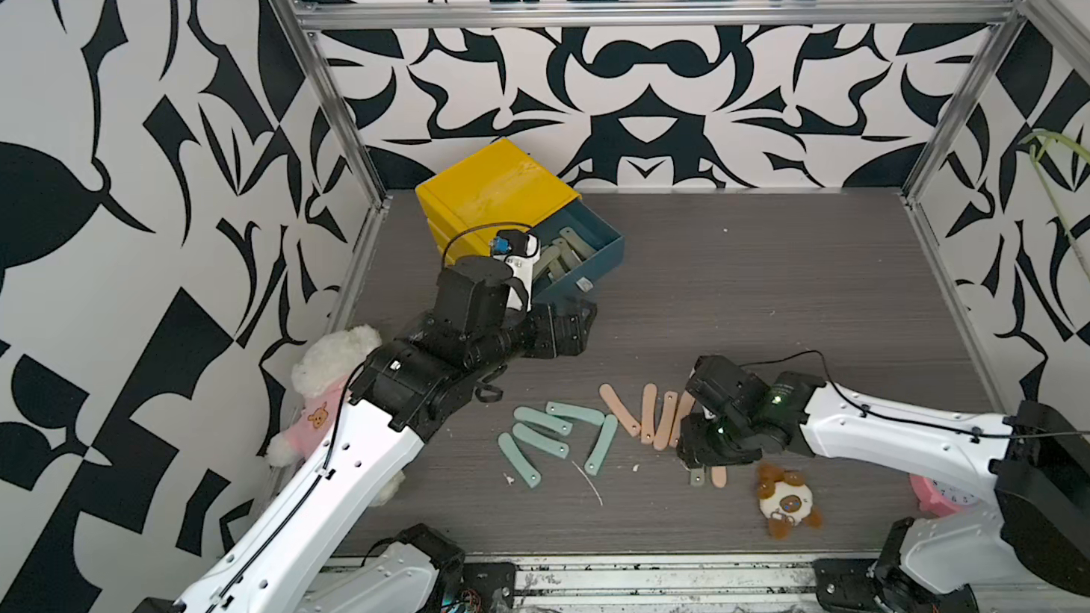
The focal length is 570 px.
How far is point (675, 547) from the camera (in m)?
0.80
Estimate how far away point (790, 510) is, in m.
0.79
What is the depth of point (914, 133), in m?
1.16
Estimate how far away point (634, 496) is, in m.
0.84
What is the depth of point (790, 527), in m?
0.79
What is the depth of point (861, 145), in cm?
118.1
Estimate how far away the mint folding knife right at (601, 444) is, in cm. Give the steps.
Opposite edges: (588, 474), (614, 414)
Physical size ≈ 9.7 cm
Size in pixels = sqrt((614 - 588)^2 + (474 - 414)^2) = 65 px
Depth = focal length * physical size / size in pixels = 570 * 9.7 / 65 = 85.1 cm
